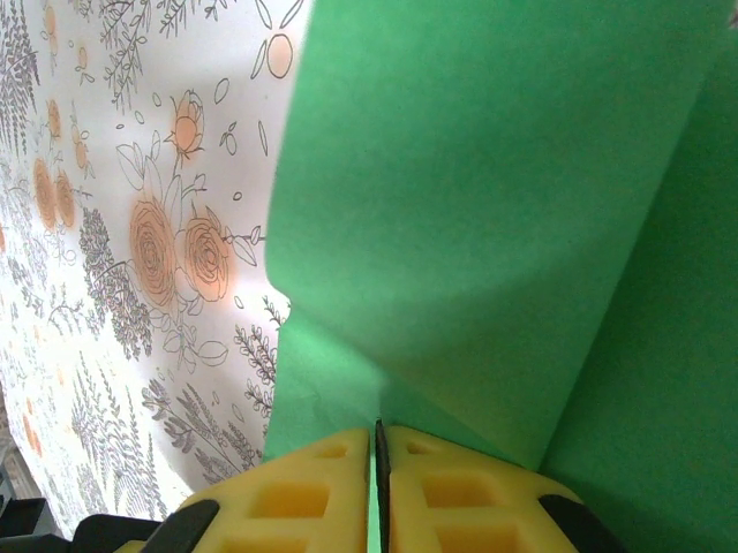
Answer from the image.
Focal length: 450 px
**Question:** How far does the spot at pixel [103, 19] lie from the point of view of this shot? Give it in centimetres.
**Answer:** Roughly 16 centimeters.

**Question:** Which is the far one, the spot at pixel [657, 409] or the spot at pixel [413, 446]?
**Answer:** The spot at pixel [413, 446].

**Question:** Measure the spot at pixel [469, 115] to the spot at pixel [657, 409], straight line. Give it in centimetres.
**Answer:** Roughly 5 centimeters.

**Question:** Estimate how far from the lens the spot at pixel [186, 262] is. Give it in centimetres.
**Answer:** Roughly 15 centimeters.

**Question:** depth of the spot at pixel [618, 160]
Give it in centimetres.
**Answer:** Roughly 6 centimeters.

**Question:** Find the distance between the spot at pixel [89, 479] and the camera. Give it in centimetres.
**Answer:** Roughly 30 centimeters.

